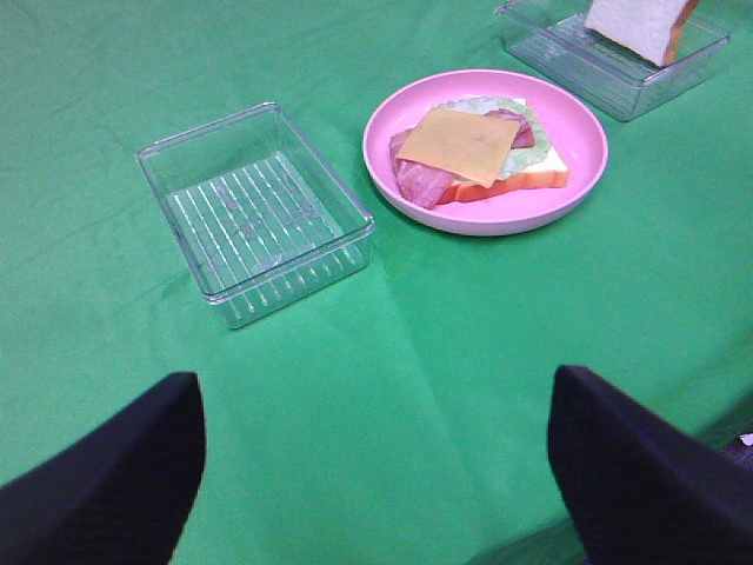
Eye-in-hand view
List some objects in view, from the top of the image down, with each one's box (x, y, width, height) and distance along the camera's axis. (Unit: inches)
- clear plastic container: [497, 0, 232, 121]; 23.2 in
- pink plate: [362, 69, 246, 166]; 20.7 in
- lettuce leaf: [439, 97, 113, 83]; 19.6 in
- clear plastic container: [136, 102, 237, 226]; 19.8 in
- cheese slice: [397, 107, 123, 81]; 19.8 in
- ham slice: [389, 109, 146, 99]; 19.5 in
- bread slice: [438, 146, 131, 59]; 19.4 in

